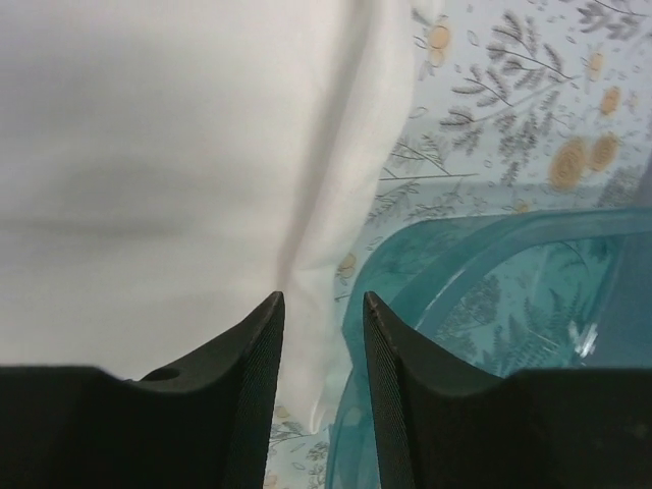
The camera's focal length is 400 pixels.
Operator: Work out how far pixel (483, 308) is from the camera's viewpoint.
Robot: It's about 31.2 cm away.
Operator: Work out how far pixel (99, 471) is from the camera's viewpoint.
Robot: It's about 3.6 cm away.
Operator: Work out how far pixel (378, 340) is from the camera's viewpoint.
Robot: It's about 10.4 cm away.
